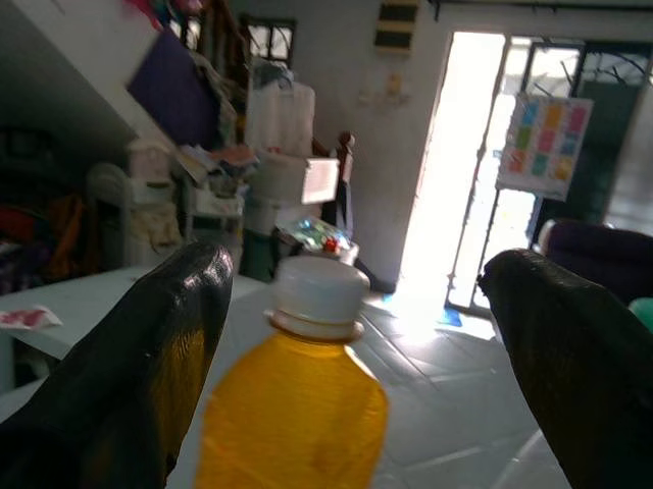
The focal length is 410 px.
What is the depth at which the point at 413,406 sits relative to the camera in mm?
433

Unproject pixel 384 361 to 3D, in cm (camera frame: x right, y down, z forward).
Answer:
(7.2, 15.4, 52.4)

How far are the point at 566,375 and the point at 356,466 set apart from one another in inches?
2.94

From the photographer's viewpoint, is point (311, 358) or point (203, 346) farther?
point (311, 358)

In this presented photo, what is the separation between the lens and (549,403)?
77 mm

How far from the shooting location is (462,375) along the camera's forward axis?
525 millimetres

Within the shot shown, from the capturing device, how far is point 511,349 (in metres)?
0.090

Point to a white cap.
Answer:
(318,294)

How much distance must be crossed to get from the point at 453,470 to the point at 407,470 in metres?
0.043

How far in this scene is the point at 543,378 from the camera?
0.078m

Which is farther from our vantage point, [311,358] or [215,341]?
[311,358]

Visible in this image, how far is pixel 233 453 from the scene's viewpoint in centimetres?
12.1

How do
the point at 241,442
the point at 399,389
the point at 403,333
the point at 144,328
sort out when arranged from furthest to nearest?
the point at 403,333 → the point at 399,389 → the point at 241,442 → the point at 144,328

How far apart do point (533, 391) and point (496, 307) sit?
0.071 feet

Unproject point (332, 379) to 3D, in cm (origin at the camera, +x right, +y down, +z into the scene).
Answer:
(0.2, 4.3, 12.6)

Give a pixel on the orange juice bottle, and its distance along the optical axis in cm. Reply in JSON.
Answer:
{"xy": [295, 417], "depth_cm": 12.2}

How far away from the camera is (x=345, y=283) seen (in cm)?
12.3

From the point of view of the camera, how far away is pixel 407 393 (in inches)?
17.95

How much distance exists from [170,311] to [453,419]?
42.6 centimetres
